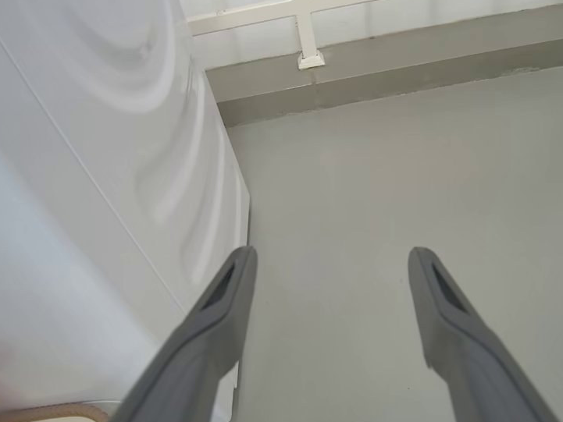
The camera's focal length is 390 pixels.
1. Can you tell how far the spot at column 2, row 12 is from the camera, in centimetres? No need to be exact. Write numbers in words.
twenty-one centimetres
2. What distance is the spot at column 145, row 339 from the camera at, in centimetres? No need to be exact. Write numbers in words.
thirty-two centimetres
3. Is the spot at column 317, row 123 or the spot at column 61, row 40 the nearer one?
the spot at column 61, row 40
